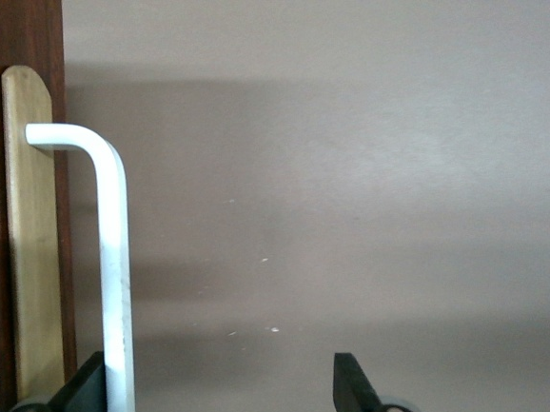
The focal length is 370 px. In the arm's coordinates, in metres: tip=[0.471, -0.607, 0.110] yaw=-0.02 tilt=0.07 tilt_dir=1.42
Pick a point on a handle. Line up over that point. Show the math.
Handle: pixel (112, 276)
Going straight down, the gripper lands at: (234, 310)
Gap right in the image ≈ -0.038 m
Gap up in the image ≈ 0.048 m
Image right, in the arm's axes = (cos(yaw), sin(yaw)) = (cos(-0.02), sin(-0.02)) = (1.000, -0.020)
Image up, in the arm's axes = (-sin(yaw), cos(yaw)) = (0.020, 1.000)
Move = gap right * image right + gap up * image up = -0.038 * (1.000, -0.020) + 0.048 * (0.020, 1.000) = (-0.037, 0.049) m
Target = tip + move = (0.471, -0.607) + (-0.037, 0.049) = (0.434, -0.558) m
Length of the move = sqrt((-0.037)^2 + 0.049^2) = 0.061 m
Lined up to begin with (within 0.02 m)? 0.061 >= 0.02, so no
